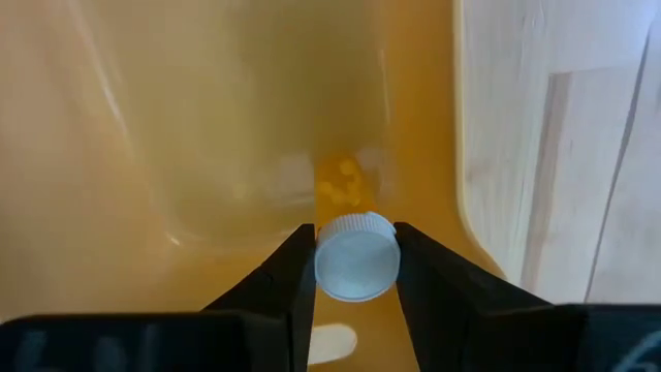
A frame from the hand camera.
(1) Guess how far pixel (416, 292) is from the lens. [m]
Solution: 0.090 m
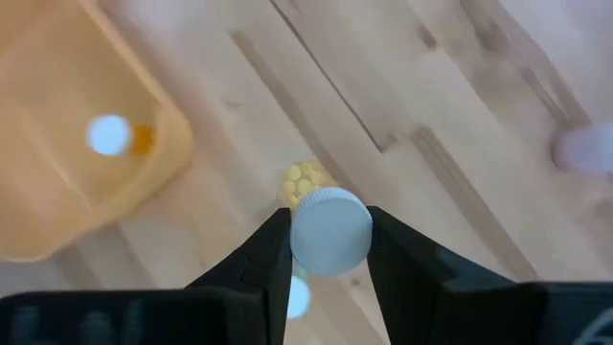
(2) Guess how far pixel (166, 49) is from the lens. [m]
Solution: 0.269 m
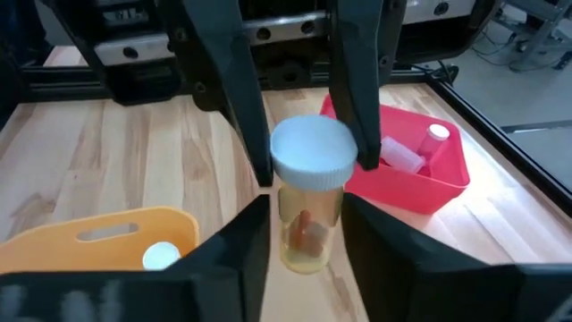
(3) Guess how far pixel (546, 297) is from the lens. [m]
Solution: 0.037 m
